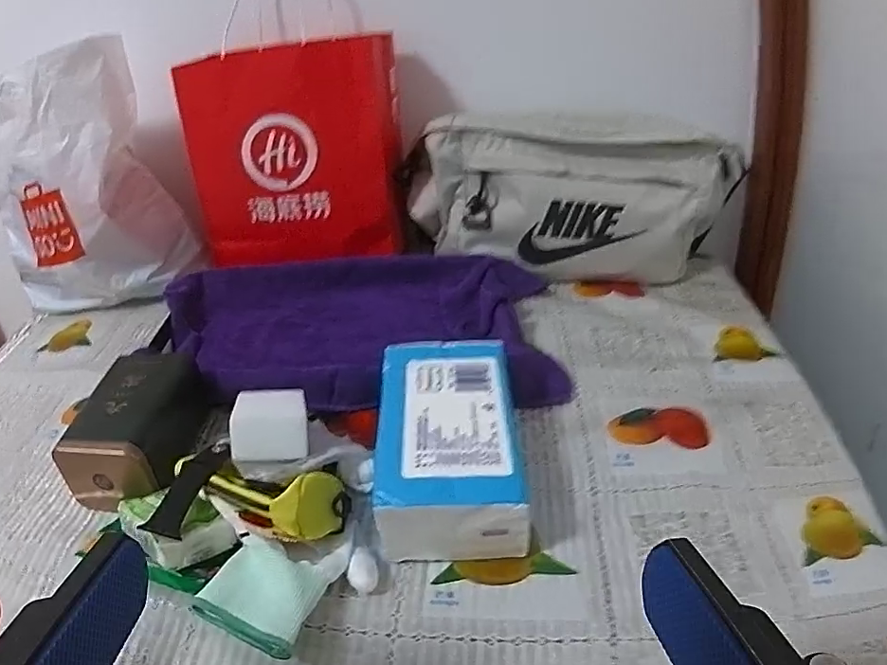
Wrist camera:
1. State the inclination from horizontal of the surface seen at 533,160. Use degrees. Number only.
58
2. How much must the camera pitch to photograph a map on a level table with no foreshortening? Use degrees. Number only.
58
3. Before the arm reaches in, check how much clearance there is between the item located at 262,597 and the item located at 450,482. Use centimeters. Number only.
1.9
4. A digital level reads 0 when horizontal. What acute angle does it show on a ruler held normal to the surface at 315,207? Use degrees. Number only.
1
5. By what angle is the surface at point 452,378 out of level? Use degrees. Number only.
1
